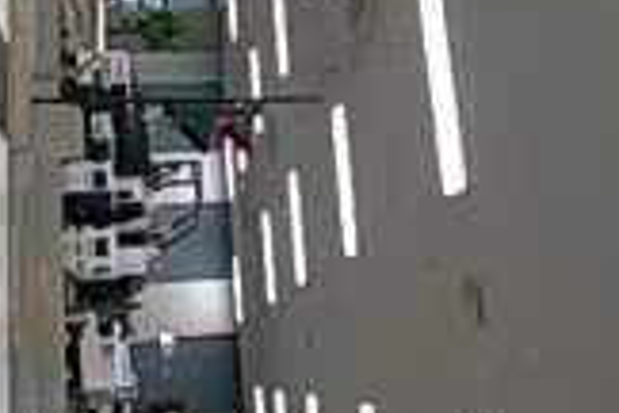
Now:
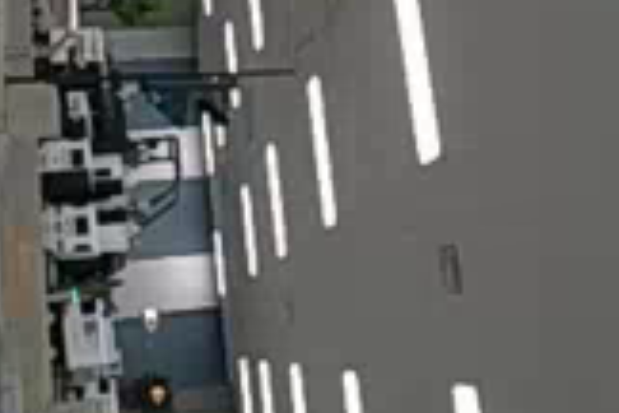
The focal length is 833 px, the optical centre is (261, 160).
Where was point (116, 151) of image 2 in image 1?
[138, 173]
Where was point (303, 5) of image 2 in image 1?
[330, 34]
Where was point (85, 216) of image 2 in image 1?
[106, 237]
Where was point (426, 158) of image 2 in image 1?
[451, 191]
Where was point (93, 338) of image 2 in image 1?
[109, 360]
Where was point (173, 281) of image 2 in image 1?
[191, 305]
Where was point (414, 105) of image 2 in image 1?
[440, 136]
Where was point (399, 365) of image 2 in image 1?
[417, 399]
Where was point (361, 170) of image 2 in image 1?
[384, 200]
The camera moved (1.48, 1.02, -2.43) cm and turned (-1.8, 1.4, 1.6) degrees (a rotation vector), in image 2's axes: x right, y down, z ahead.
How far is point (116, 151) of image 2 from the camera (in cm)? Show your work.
Match in image 1: (138, 173)
Lens distortion: small
Corrected for the turn = (138, 173) rotated by (1.8, -1.4, -1.6) degrees = (117, 151)
Disparity in x = 117 − 116 = 1 px, too small to triangulate
Estimated depth ≈ 1036.9 cm
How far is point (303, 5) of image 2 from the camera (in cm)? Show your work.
Match in image 1: (330, 34)
Lens distortion: small
Corrected for the turn = (330, 34) rotated by (1.8, -1.4, -1.6) degrees = (306, 6)
Disparity in x = 306 − 303 = 3 px, too small to triangulate
Estimated depth ≈ 712.4 cm
